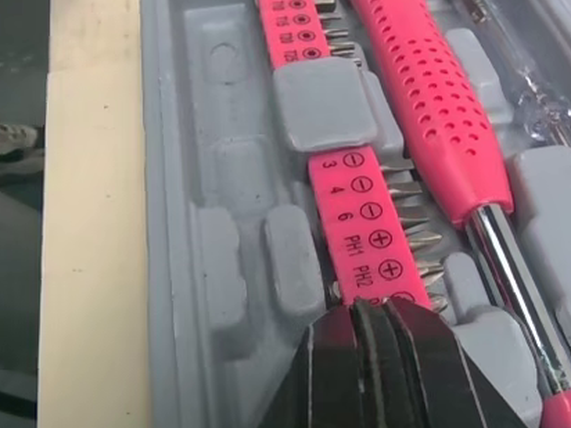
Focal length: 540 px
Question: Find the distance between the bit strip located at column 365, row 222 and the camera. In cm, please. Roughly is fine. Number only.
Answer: 12

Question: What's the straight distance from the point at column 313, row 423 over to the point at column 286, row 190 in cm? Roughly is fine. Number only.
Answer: 8

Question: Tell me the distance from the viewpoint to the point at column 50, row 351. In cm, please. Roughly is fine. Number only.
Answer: 12

